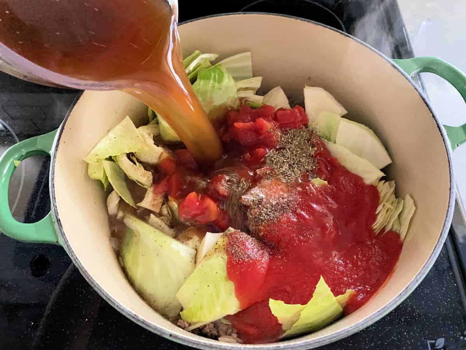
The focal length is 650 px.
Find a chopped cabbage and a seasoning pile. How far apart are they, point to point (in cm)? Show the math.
Chopped cabbage: pixel (155, 264), depth ~ 46.7 cm
Seasoning pile: pixel (292, 154), depth ~ 51.1 cm
Gap in the image plane ~ 13.0 cm
Depth gap = 51.1 - 46.7 = 4.4 cm
Straight-line distance = sqrt(gap in the image plane**2 + depth gap**2) = sqrt(13.0**2 + 4.4**2) = 13.7 cm
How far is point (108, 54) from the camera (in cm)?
43.0
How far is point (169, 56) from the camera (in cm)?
45.9
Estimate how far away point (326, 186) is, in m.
0.50
